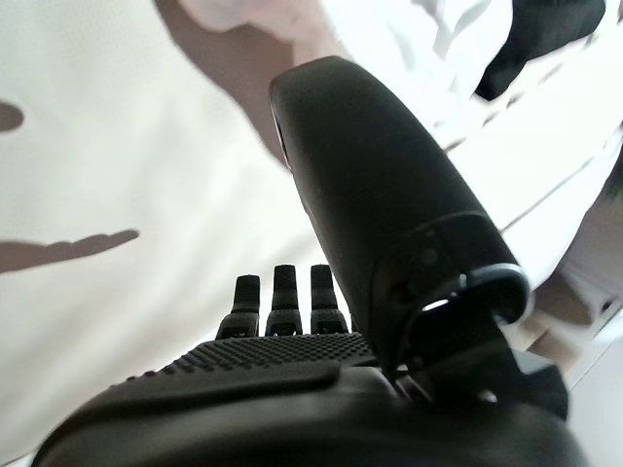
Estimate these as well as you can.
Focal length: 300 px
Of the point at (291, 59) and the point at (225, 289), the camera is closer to the point at (291, 59).
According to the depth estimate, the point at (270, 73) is 25.3 cm from the camera.
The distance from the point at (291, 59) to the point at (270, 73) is 2.2 cm.
